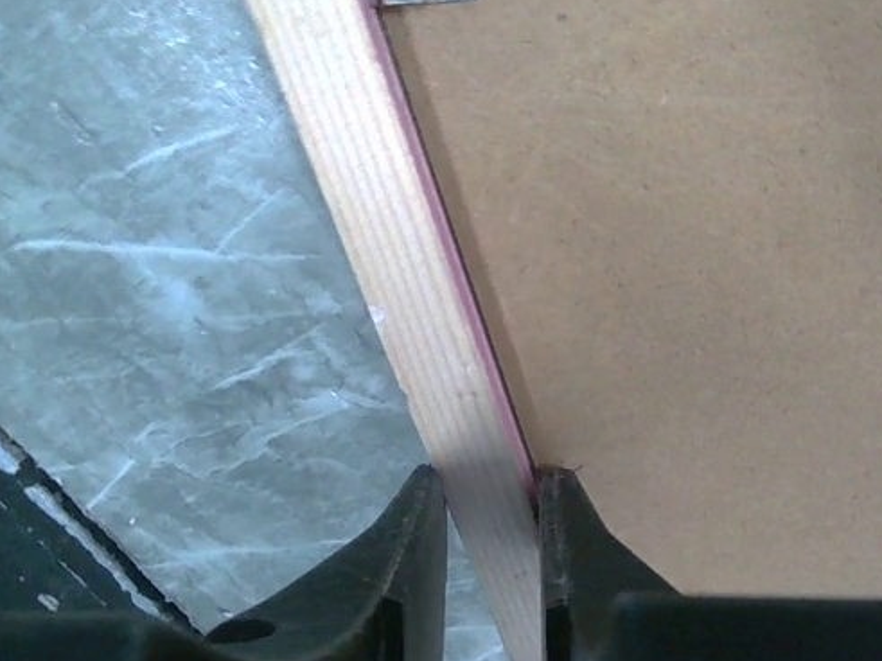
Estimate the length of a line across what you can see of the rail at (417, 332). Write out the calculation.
Real span ≈ 1.7 cm
Edges: (384, 346), (474, 310)
Span in pixels = √((474 − 384)² + (346 − 310)²) = 97 px
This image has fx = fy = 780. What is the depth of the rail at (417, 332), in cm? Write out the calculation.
Depth = focal length × real span / span in pixels = 780 × 1.7 / 97 = 13.7 cm
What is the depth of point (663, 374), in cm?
14.7
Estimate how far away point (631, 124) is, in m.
0.128
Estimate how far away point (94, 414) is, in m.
0.157
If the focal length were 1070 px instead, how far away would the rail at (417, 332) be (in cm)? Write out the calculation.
Depth = focal length × real span / span in pixels = 1070 × 1.7 / 97 = 18.8 cm
